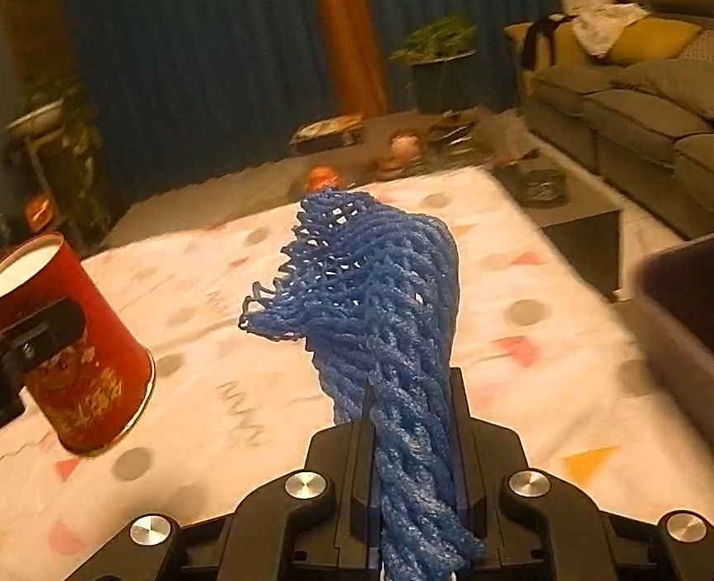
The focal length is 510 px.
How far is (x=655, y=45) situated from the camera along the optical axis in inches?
70.55

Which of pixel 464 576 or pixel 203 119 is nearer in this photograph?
pixel 464 576

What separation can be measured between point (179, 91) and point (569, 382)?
10.859 feet

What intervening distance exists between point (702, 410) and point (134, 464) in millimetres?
334

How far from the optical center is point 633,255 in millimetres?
1438

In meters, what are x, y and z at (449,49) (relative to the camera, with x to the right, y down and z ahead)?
(0.247, -0.673, 1.293)

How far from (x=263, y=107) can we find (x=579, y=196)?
8.378 feet

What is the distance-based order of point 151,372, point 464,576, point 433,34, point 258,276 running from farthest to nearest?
1. point 433,34
2. point 258,276
3. point 151,372
4. point 464,576

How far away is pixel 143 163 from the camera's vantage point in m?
3.219

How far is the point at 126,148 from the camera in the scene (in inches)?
124.47

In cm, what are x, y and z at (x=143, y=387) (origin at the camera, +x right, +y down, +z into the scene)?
(-10.0, 4.6, 22.1)

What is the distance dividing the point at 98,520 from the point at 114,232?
3.033 metres

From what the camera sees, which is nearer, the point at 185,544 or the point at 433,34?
the point at 185,544

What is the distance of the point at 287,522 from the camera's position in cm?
7.2

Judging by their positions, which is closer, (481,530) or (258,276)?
(481,530)

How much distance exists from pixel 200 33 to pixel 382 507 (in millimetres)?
3371

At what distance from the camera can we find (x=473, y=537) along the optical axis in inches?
2.91

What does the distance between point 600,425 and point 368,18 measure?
10.403ft

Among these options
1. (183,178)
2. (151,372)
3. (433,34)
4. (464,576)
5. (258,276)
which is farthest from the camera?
(183,178)

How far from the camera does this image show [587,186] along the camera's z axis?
3.390ft

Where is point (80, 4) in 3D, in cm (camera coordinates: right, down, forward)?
(-191.5, -185.0, 264.8)

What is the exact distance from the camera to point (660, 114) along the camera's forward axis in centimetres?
139.3

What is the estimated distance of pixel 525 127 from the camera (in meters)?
2.742
